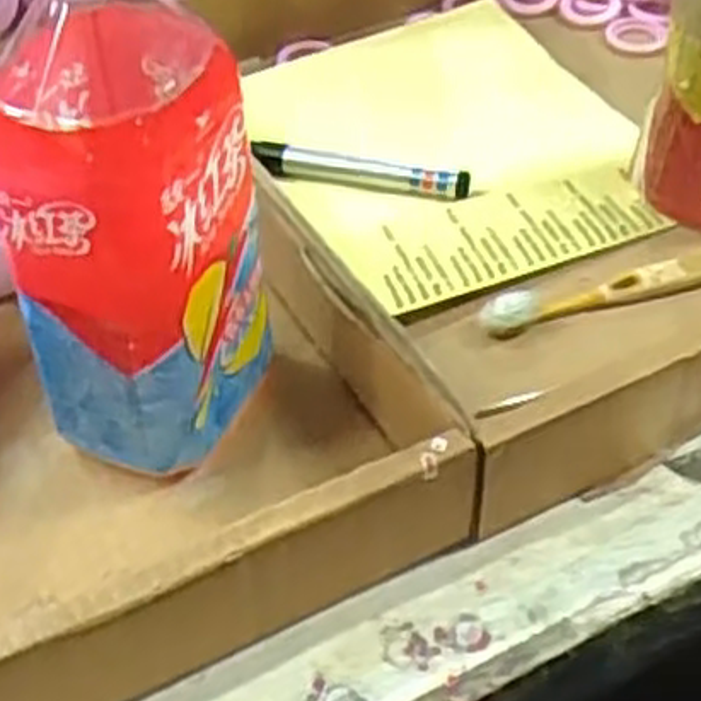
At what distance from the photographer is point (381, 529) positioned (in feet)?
1.405

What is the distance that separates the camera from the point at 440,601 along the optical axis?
0.445 metres

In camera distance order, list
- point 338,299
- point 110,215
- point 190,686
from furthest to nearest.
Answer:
point 338,299, point 190,686, point 110,215

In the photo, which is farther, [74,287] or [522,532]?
[522,532]

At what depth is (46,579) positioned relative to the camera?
0.448 metres

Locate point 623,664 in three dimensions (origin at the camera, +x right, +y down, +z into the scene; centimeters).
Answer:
(10.2, 11.8, 45.3)

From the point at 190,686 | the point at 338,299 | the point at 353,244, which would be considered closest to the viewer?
the point at 190,686

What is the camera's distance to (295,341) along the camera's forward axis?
554mm

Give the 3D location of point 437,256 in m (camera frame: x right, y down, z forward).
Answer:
(0.040, -0.044, 0.549)

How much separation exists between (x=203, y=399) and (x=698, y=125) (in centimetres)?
26.5

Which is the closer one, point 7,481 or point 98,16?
point 98,16

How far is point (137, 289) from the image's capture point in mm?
405

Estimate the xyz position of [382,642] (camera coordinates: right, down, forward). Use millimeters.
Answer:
(12, 104, 431)

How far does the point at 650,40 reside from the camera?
2.378 ft

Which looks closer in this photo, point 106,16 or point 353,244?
point 106,16

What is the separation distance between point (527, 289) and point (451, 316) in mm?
37

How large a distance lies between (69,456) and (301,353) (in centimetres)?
11.9

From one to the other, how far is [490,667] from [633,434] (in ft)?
0.361

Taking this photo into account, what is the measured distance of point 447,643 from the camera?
1.416ft

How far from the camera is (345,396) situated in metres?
0.510

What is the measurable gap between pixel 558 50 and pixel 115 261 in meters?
0.405

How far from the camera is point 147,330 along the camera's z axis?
418 millimetres

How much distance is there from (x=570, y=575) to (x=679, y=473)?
6.9 centimetres
